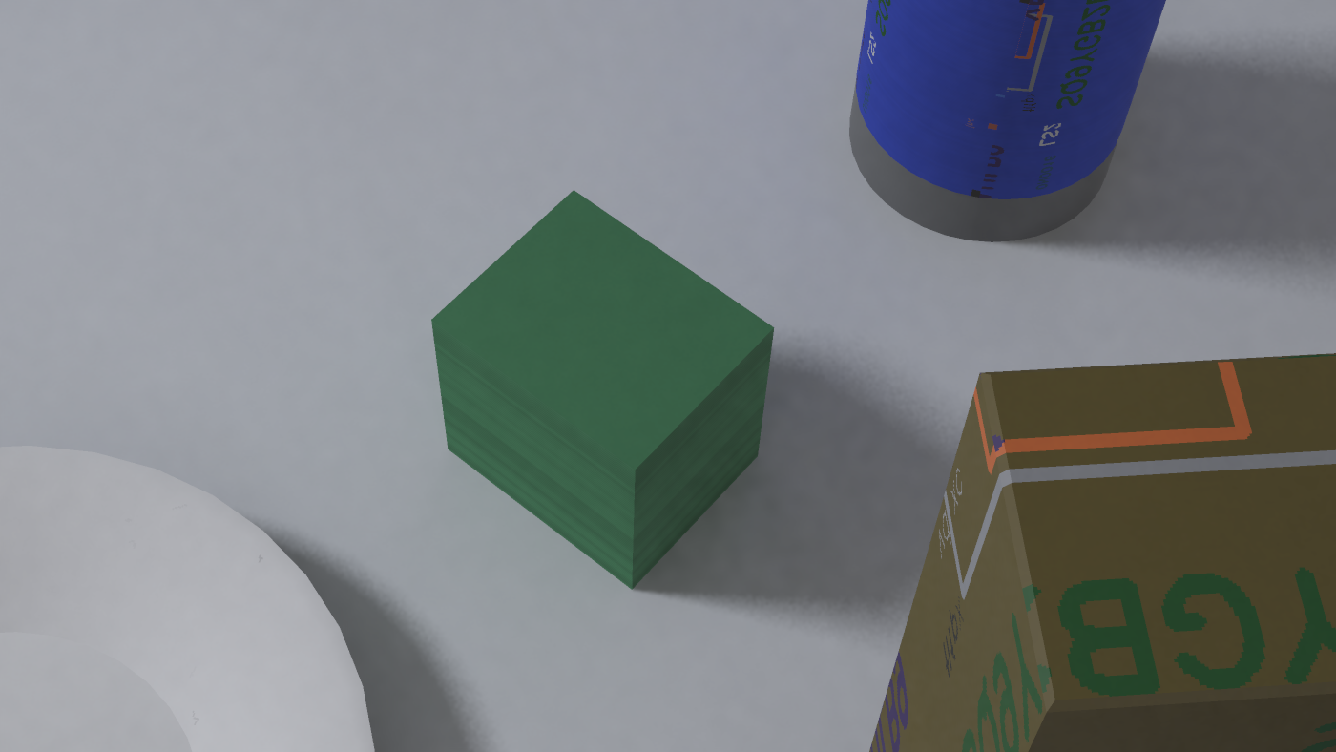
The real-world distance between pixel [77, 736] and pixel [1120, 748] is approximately 228 mm.
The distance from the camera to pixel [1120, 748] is 190 mm.
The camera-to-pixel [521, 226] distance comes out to 429 mm.
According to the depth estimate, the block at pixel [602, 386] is 354 mm from the camera.
